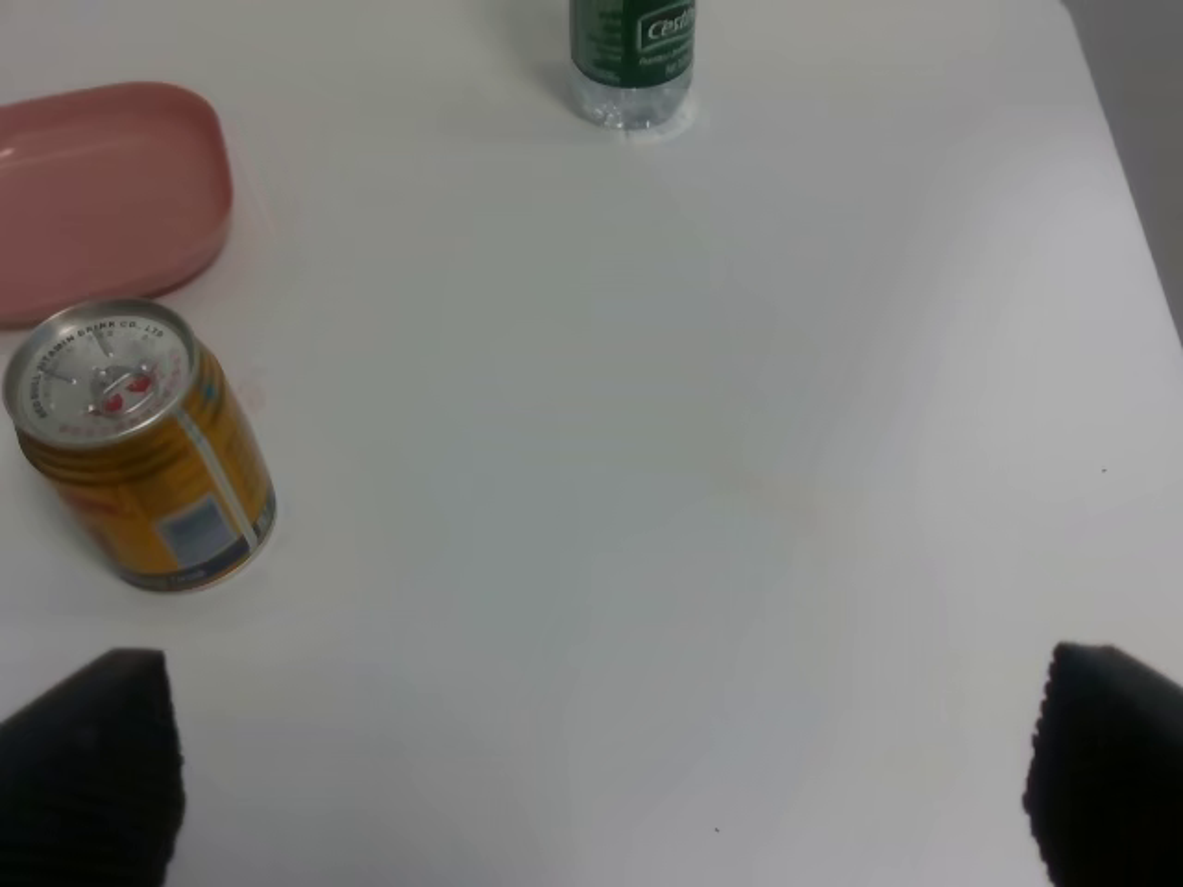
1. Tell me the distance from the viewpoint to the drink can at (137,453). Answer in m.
Estimated at 0.336 metres.
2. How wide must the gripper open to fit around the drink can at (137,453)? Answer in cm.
Just about 6.1 centimetres.
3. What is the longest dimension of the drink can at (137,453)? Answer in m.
My estimate is 0.103 metres.
